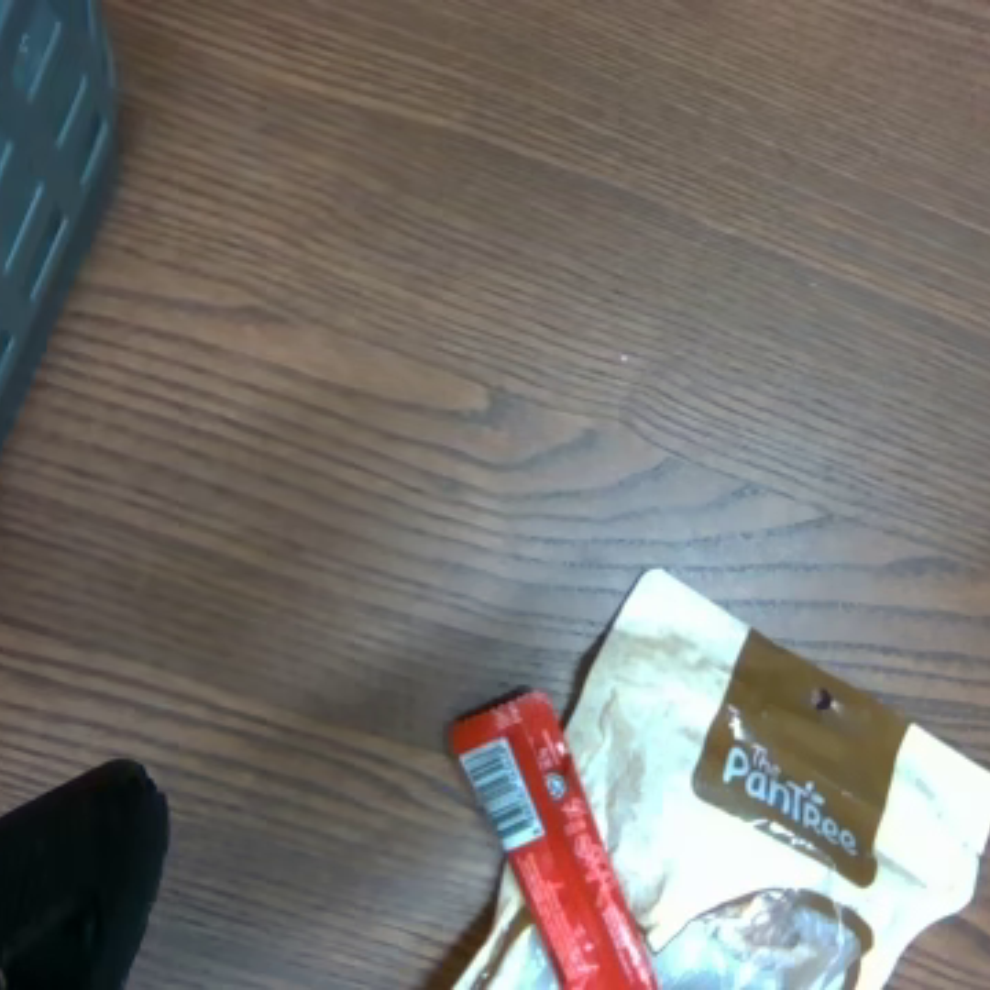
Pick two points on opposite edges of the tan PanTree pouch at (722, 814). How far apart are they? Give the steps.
Actual size ≈ 13.8 cm
Edge pixels: (569, 722), (917, 932)
Size in the image = √((917 − 569)² + (932 − 722)²) = 406 px
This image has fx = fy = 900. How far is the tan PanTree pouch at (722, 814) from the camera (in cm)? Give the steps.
Distance from the camera = focal length × actual size ÷ size in the image = 900 × 13.8 ÷ 406 = 30.6 cm
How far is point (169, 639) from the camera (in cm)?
27.9
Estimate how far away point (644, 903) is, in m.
0.28
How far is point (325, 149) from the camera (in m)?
0.31
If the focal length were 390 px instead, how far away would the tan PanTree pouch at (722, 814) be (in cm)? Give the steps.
Distance from the camera = focal length × actual size ÷ size in the image = 390 × 13.8 ÷ 406 = 13.3 cm
